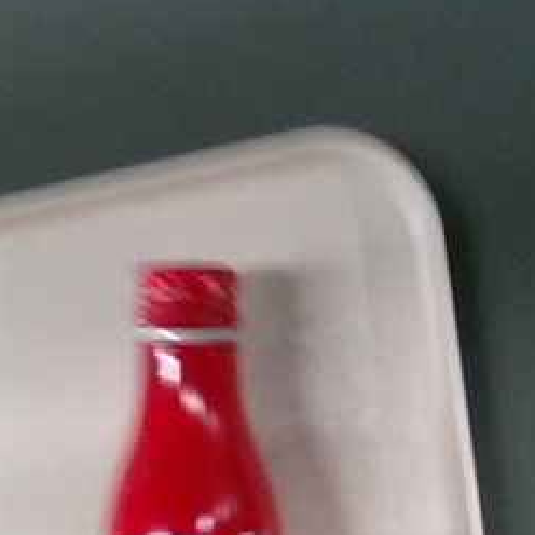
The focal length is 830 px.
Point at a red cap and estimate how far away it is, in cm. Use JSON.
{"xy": [175, 294], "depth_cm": 23.7}
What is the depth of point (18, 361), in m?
0.29
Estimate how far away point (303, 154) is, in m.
0.26
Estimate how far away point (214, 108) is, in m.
0.27
